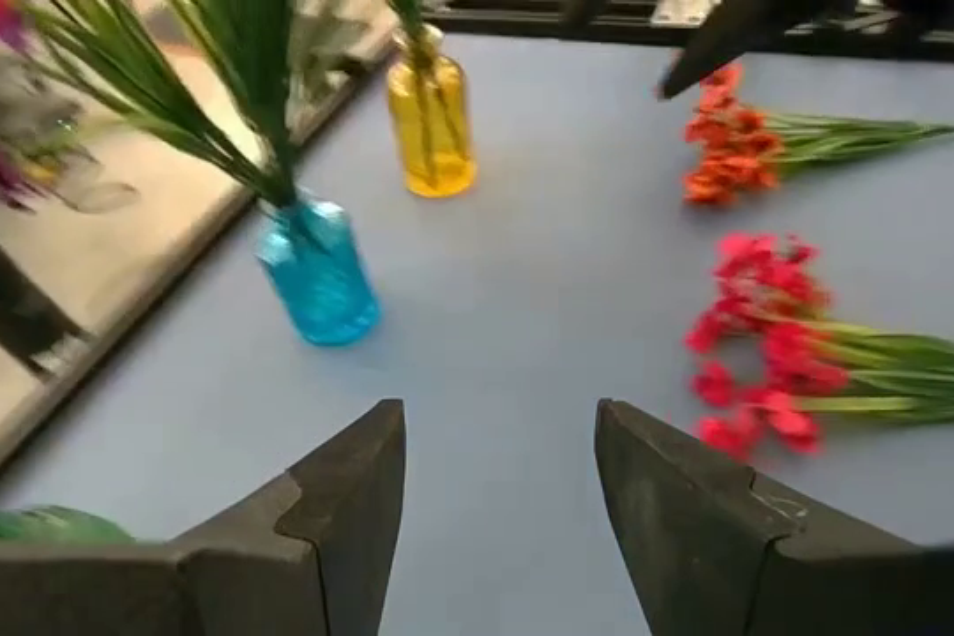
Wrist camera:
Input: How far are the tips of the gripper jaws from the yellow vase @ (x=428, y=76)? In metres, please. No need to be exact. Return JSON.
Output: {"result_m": 0.38}
